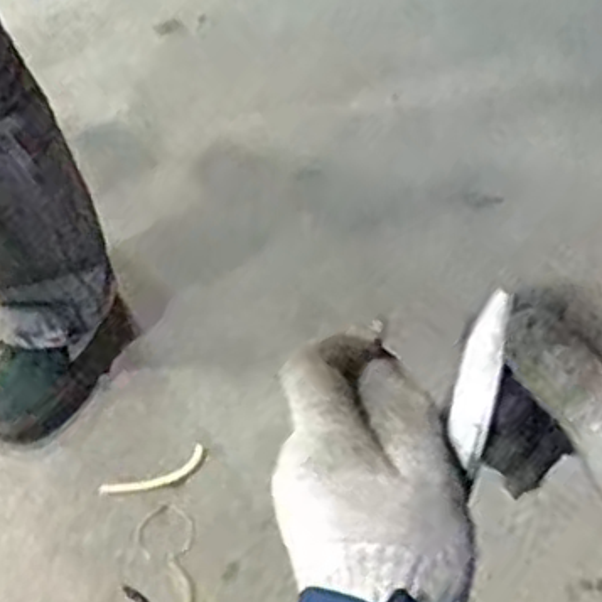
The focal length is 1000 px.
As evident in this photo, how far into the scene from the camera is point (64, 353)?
1.152m

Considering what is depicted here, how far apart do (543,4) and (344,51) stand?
1.079 feet

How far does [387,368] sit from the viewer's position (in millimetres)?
457

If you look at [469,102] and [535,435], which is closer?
[535,435]

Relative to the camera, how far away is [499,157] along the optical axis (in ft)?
4.853

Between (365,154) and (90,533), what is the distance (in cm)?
55.9

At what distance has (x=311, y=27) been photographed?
4.898ft

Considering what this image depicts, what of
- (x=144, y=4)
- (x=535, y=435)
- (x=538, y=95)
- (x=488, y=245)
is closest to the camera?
(x=535, y=435)

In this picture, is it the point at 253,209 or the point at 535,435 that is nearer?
the point at 535,435

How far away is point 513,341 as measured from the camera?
0.414 meters

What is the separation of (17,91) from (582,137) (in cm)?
83.7

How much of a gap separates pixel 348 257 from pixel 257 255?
0.374 ft

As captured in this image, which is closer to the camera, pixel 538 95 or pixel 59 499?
pixel 59 499

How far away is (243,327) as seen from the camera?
1229 millimetres

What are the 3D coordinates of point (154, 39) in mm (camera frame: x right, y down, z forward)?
(-229, -409, 1548)

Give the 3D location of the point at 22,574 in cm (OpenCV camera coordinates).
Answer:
(-28.4, 27.8, 103.9)

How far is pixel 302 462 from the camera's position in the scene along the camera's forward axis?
44.1cm

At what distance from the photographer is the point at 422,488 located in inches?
16.66

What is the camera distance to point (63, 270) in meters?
1.085

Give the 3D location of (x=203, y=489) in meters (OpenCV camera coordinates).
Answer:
(-0.106, 0.205, 1.103)

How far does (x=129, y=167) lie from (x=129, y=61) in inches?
7.73

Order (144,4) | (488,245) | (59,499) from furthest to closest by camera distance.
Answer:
(144,4)
(488,245)
(59,499)

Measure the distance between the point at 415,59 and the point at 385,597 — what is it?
117.5cm
